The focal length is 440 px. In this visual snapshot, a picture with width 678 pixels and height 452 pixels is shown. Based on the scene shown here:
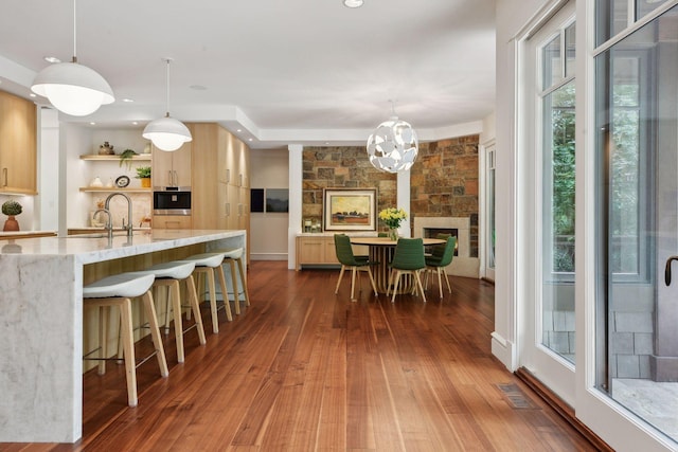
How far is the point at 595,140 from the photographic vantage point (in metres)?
2.04

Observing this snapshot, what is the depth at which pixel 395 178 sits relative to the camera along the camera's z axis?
8992 millimetres

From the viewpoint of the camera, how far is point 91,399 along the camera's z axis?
2438 millimetres

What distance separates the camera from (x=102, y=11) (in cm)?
363

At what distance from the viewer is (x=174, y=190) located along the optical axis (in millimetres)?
6926

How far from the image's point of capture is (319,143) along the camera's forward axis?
28.9 feet

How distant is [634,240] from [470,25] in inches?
109

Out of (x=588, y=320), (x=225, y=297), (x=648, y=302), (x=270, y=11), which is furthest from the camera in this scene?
(x=225, y=297)

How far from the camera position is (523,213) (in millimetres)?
2881

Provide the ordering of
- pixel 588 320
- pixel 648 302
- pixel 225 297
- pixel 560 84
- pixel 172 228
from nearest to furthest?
1. pixel 648 302
2. pixel 588 320
3. pixel 560 84
4. pixel 225 297
5. pixel 172 228

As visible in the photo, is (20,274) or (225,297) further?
(225,297)

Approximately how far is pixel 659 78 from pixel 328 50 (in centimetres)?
331

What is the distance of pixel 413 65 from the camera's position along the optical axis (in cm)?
488

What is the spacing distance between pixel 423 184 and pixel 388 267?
115 inches

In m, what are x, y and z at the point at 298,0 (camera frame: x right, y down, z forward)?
(-0.32, -1.75, 3.42)

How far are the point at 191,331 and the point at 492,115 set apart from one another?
5.64m

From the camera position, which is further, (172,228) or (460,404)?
(172,228)

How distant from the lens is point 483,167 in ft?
25.5

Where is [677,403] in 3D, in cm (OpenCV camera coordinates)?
(119, 63, 156)

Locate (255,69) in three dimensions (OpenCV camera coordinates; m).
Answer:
(-0.95, -1.79, 5.03)

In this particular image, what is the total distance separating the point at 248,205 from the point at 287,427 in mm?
7463

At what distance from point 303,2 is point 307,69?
5.11ft

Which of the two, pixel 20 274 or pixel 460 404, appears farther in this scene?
pixel 460 404
